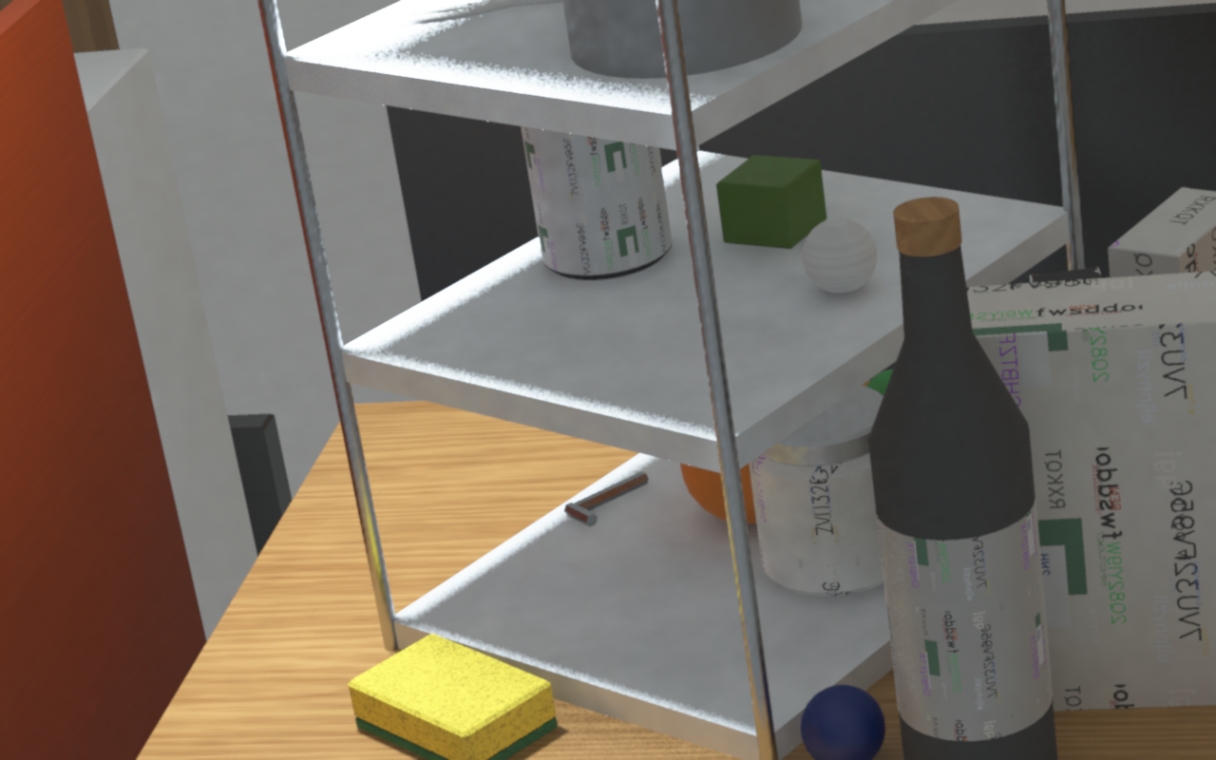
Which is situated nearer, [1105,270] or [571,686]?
[571,686]

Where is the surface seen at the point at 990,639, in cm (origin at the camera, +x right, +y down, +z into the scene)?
(18.1, 12.3, 135.2)

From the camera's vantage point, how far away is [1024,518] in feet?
4.399

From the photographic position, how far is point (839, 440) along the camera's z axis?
152.6 cm

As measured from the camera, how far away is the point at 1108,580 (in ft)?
4.675

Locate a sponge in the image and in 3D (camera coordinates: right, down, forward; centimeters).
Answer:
[452,703], at (-8.1, 17.0, 149.7)

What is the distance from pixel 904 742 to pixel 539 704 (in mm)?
205

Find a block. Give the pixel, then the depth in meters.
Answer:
(771, 201), 1.578 meters

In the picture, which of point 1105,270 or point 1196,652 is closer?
point 1196,652

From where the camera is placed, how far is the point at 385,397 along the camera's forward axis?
3.844m

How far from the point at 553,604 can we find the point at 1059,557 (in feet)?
1.033

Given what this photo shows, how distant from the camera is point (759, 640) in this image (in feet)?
4.647

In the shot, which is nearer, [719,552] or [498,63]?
[498,63]

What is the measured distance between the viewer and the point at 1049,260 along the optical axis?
6.693ft

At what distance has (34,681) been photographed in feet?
5.804

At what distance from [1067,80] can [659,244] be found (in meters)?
0.240

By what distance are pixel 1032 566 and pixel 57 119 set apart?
783mm

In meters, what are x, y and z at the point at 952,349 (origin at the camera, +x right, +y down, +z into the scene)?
(0.158, -0.014, 1.313)

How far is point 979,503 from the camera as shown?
1.322 metres
